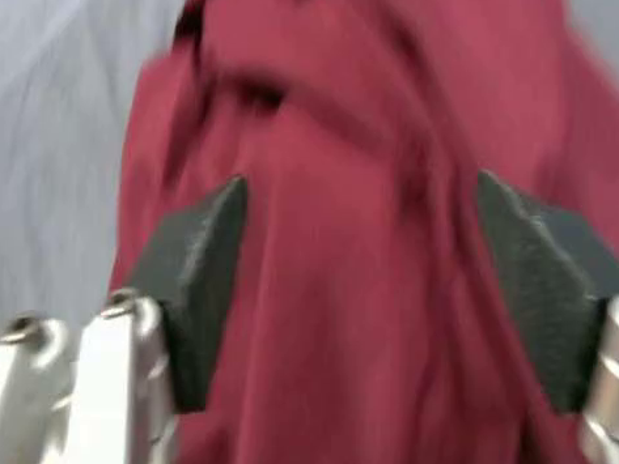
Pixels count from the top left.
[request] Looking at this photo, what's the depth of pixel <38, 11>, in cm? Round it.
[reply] 37 centimeters.
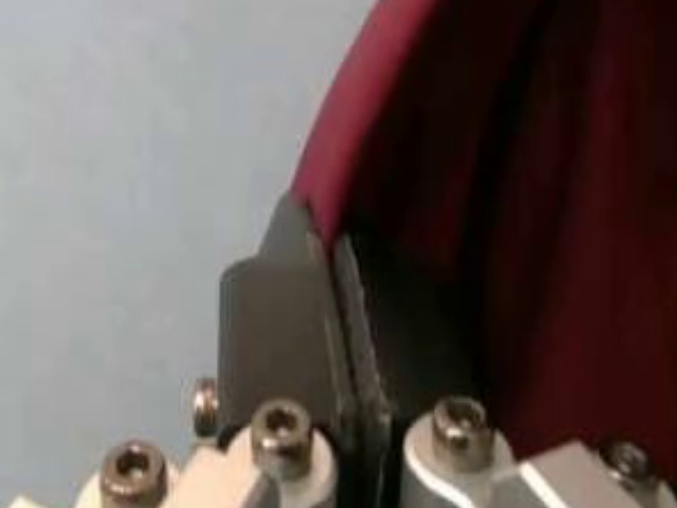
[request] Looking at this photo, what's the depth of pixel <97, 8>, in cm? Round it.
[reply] 38 centimeters.
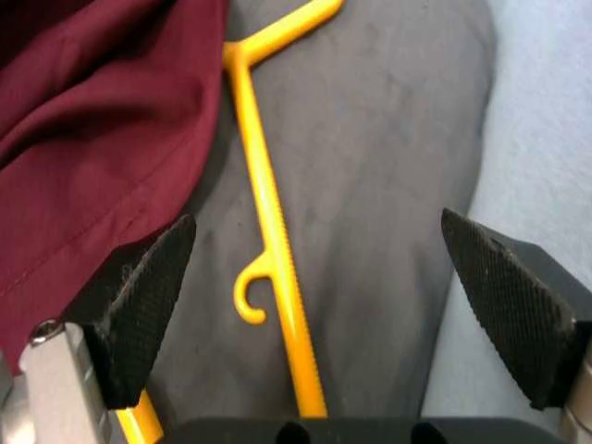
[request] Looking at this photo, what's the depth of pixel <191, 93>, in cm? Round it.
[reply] 16 centimeters.
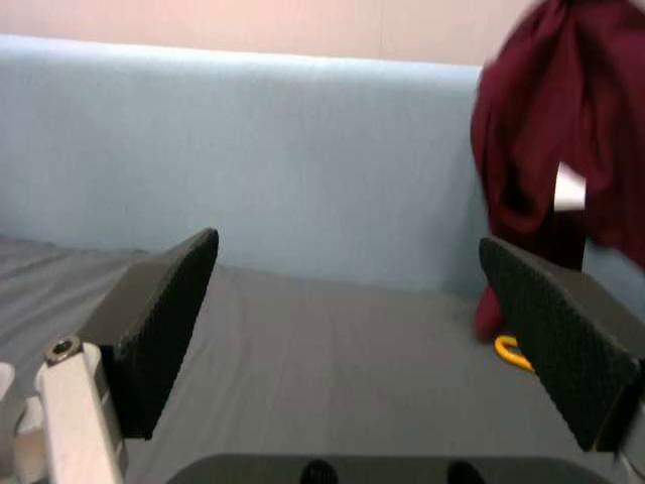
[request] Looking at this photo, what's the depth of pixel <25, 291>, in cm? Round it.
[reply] 50 centimeters.
